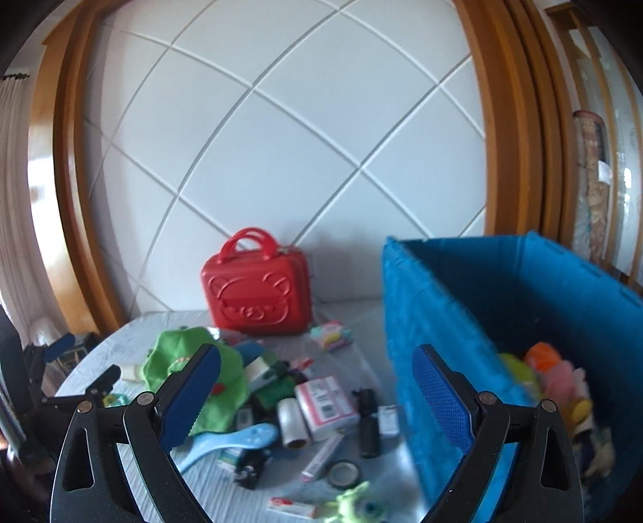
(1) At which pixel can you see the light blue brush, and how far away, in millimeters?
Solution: [236, 440], 324 millimetres
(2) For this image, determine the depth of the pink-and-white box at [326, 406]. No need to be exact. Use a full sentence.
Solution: Looking through the camera, the pink-and-white box at [326, 406] is about 397 millimetres away.
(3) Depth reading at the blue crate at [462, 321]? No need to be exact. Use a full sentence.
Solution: Measured from the camera, the blue crate at [462, 321] is 196 millimetres away.
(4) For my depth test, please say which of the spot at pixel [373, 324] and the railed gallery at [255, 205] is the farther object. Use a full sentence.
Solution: I don't see any railed gallery in this image.
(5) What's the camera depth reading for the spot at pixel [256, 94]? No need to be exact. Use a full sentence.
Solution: The range from the camera to the spot at pixel [256, 94] is 577 millimetres.
